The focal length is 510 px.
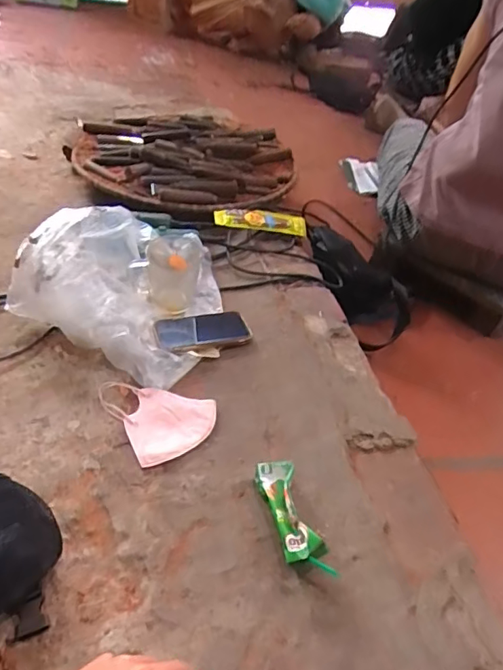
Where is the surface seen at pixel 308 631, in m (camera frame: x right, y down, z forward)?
(0.056, 0.292, 0.503)

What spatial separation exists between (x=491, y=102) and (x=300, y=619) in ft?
2.530

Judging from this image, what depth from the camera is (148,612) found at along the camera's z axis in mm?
497

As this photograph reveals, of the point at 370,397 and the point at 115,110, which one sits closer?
the point at 370,397

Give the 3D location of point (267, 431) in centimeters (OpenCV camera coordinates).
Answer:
(1.9, 12.6, 66.7)

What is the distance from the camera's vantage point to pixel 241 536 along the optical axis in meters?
0.566

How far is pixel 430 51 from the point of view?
1.496 m

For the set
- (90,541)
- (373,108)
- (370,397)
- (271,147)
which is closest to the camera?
(90,541)

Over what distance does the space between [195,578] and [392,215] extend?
30.12 inches

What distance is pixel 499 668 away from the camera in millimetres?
487

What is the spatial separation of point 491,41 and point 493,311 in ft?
1.416

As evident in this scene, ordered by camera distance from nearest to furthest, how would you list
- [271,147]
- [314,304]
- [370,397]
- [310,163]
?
1. [370,397]
2. [314,304]
3. [271,147]
4. [310,163]

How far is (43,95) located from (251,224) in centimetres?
84.5

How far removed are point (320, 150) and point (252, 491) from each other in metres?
1.119

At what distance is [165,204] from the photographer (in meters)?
0.962

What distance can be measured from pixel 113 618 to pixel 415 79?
160.7 centimetres

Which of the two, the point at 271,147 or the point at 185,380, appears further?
the point at 271,147

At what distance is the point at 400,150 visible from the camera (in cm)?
113.4

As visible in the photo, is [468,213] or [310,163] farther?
[310,163]

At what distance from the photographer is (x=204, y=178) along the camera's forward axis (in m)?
1.038

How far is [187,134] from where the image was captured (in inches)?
46.45

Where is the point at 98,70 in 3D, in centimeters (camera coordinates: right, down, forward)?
(-51.4, -88.2, 171.3)

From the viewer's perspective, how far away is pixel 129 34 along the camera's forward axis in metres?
1.928
